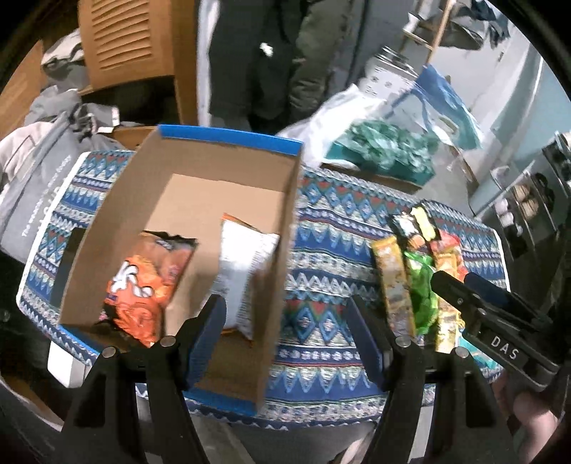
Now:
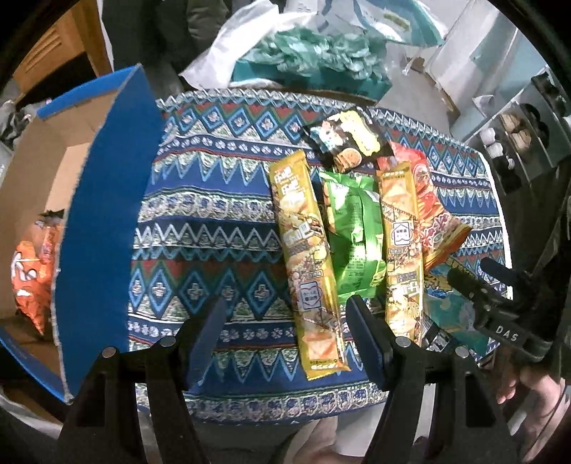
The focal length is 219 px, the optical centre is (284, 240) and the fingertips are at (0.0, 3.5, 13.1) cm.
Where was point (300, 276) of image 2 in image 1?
[396, 316]
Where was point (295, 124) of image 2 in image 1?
[382, 212]
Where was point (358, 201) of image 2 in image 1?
[426, 272]
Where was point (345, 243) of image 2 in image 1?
[419, 298]
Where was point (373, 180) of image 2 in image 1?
[432, 258]
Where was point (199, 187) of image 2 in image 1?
[331, 251]
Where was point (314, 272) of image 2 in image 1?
[404, 314]
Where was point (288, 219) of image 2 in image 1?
[389, 281]
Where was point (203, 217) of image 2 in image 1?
[335, 274]
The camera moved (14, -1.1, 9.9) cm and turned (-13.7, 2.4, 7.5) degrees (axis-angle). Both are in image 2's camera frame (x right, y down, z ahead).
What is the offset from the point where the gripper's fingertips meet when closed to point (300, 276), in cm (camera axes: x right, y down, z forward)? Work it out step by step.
Same point in image 1: (396, 316)
Lens distortion: too large to triangulate
Depth by eye ≈ 18.8 cm
Right of the camera = (x − centre x) × depth ÷ focal length = (300 − 284) × 18.8 ÷ 219 = 1.4 cm
Down from the camera = (y − centre y) × depth ÷ focal length = (276 − 240) × 18.8 ÷ 219 = 3.1 cm
Offset = (right, down, depth) − fingertips = (1.4, 3.1, 18.8) − (0.0, 3.5, 13.1) = (1.4, -0.4, 5.7) cm
Is that point where the fingertips would close? no
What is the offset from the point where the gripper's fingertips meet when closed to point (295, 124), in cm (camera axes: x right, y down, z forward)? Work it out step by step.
Same point in image 1: (382, 212)
Lens distortion: too large to triangulate
Depth by eye ≈ 25.9 cm
Right of the camera ≈ 1.4 cm
Down from the camera ≈ -15.2 cm
Offset = (right, down, depth) − fingertips = (1.4, -15.2, 25.9) − (0.0, 3.5, 13.1) = (1.4, -18.7, 12.8) cm
Is that point where the fingertips would close? no
